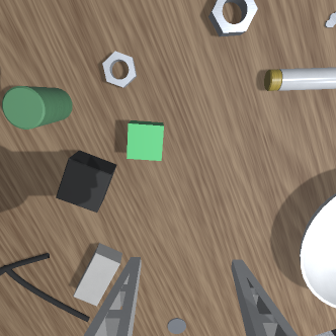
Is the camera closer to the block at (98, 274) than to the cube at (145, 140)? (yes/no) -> no
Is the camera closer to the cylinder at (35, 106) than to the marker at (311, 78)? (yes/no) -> yes
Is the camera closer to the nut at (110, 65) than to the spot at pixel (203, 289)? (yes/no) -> yes
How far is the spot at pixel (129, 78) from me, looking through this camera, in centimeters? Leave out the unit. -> 25
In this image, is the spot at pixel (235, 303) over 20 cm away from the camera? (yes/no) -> yes
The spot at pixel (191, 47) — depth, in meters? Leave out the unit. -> 0.26
